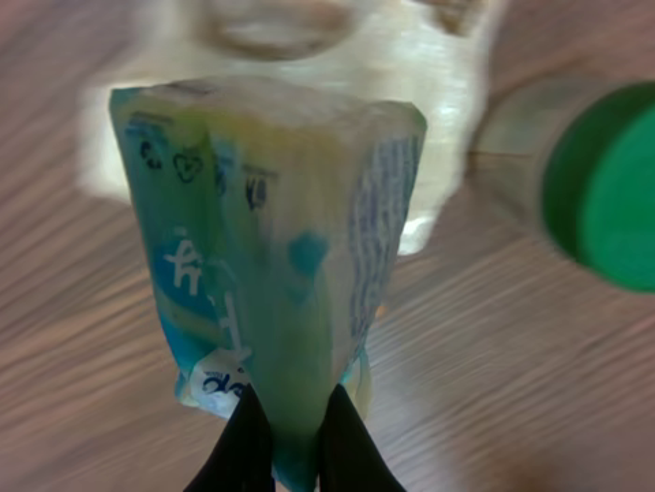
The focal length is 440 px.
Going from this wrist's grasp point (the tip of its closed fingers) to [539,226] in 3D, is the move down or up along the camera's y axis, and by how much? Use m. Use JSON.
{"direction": "up", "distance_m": 0.042}

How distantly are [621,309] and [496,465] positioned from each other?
12.7 cm

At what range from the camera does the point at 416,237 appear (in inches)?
8.89

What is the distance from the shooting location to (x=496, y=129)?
0.20 metres

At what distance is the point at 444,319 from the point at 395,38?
0.14m

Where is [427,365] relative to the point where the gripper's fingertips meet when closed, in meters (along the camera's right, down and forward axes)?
(0.061, 0.034, 0.162)

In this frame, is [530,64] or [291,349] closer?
[291,349]

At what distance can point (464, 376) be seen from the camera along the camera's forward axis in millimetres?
263

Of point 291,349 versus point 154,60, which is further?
point 154,60

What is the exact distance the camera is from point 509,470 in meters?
0.30

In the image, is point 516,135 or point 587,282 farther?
point 587,282

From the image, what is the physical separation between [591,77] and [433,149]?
0.261 feet

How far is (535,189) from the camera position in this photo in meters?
0.16

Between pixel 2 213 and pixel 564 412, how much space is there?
332 mm

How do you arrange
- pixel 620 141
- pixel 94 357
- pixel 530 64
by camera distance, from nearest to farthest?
pixel 620 141 < pixel 530 64 < pixel 94 357

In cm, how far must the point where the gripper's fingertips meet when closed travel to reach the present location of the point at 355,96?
14.2

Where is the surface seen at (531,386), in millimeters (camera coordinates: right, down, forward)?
(123, 85, 273)

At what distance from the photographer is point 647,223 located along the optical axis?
0.467ft

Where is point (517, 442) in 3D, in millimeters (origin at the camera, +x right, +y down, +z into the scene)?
(122, 126, 289)

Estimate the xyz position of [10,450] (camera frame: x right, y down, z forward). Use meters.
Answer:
(-0.179, 0.115, 0.241)

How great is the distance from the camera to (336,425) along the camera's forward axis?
73 mm

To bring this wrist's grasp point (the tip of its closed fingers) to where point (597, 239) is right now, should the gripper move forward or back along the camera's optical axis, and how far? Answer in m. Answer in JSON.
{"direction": "forward", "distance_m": 0.047}

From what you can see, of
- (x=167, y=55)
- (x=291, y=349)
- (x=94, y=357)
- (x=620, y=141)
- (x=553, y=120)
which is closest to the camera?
(x=291, y=349)

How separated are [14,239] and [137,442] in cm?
13.2

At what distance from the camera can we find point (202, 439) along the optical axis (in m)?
0.26

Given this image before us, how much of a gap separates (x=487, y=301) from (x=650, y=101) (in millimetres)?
135

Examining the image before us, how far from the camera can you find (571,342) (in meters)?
0.26
